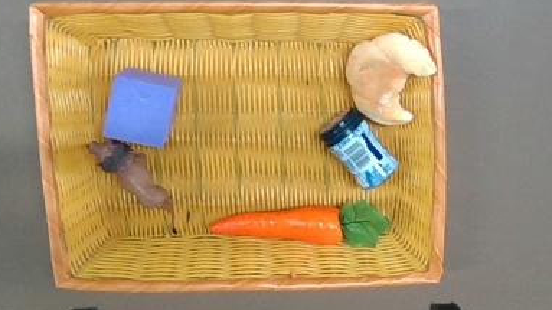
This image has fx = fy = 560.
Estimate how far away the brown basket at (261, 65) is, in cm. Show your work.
True span ≈ 39.7 cm
Edges: (39, 147), (444, 147)
Apparent span = 444 - 39 = 405 px
Distance from the camera = focal length * true span / apparent span = 560 * 39.7 / 405 = 54.9 cm
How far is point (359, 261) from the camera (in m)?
0.59
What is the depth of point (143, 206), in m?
0.60
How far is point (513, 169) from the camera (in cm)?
62.7
